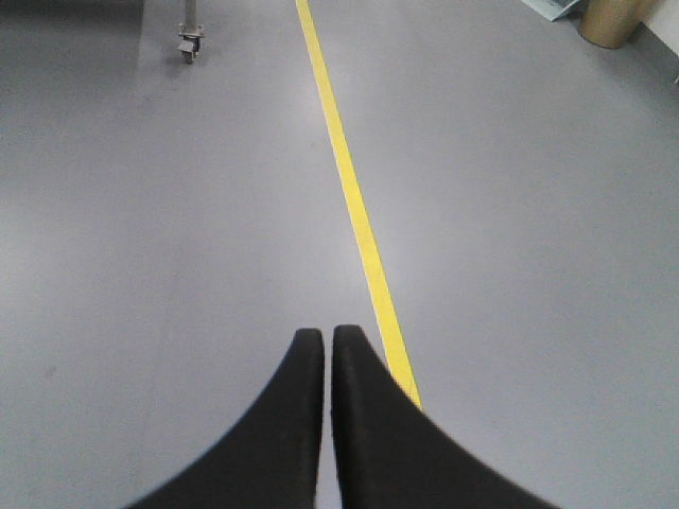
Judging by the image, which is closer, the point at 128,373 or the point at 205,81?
the point at 128,373

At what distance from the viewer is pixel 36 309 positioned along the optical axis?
119.4cm

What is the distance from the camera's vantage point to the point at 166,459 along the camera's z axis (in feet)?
3.397

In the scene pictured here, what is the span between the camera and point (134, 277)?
4.238 ft

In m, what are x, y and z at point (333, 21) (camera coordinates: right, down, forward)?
(0.027, -0.922, 2.308)

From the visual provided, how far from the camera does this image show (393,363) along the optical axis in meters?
1.259

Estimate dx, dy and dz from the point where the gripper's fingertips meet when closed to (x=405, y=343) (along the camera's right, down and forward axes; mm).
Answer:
(194, 248, 1181)

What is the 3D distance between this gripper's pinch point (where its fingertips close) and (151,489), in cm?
104.3

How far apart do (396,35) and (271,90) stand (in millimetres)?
758

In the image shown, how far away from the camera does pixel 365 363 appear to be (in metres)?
0.097

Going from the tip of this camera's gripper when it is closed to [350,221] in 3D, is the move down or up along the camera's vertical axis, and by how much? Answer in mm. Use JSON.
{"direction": "up", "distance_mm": 60}

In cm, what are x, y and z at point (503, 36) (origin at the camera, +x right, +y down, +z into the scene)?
(83.6, -92.8, 250.7)

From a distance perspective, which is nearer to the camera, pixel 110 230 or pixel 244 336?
pixel 244 336

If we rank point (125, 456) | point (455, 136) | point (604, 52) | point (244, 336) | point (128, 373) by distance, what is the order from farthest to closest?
1. point (604, 52)
2. point (455, 136)
3. point (244, 336)
4. point (128, 373)
5. point (125, 456)

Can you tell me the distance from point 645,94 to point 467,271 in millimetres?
1550

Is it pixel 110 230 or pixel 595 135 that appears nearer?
pixel 110 230

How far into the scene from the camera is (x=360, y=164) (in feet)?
5.627

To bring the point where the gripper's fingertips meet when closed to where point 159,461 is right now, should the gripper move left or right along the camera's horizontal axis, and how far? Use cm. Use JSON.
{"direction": "left", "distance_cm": 32.8}

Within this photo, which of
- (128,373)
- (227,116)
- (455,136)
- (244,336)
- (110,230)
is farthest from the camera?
(455,136)

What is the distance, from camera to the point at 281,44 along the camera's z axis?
2.116 meters

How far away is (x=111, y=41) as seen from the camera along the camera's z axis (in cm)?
191.9

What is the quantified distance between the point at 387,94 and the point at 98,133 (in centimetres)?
104.0

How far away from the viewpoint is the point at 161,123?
1676 millimetres

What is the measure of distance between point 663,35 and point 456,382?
87.23 inches

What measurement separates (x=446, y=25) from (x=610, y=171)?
40.90 inches

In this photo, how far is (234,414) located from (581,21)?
2.605 m

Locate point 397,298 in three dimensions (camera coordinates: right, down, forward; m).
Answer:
(0.185, 0.178, 1.386)
